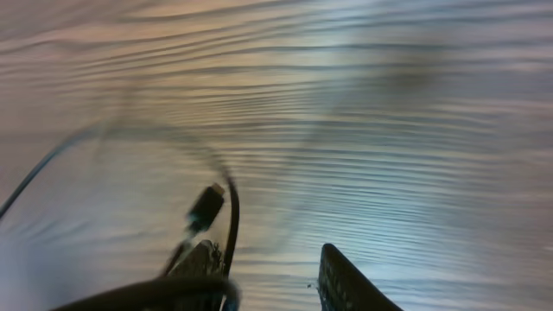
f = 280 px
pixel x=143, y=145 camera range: 20.3 cm
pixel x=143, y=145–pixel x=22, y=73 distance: 12.0 cm
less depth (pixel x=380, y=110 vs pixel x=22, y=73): pixel x=380, y=110
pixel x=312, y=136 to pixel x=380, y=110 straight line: 3.9 cm
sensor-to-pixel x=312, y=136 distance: 15.8 cm
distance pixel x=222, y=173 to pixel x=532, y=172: 16.6 cm
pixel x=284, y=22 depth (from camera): 14.2 cm
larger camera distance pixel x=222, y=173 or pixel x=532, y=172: pixel x=222, y=173
